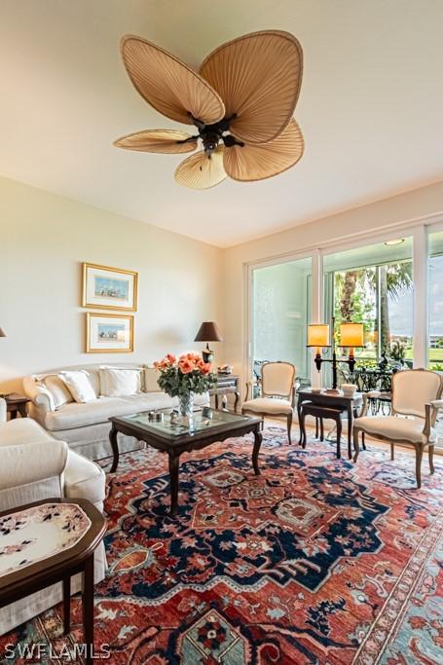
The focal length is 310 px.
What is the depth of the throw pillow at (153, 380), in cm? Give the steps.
Edge pixels: (150, 367), (152, 392)
Actual size ≈ 35.3 cm
Size in the image = √((152 − 150)² + (392 − 367)²) = 25 px
Depth = focal length × actual size / size in the image = 310 × 35.3 / 25 = 437.7 cm
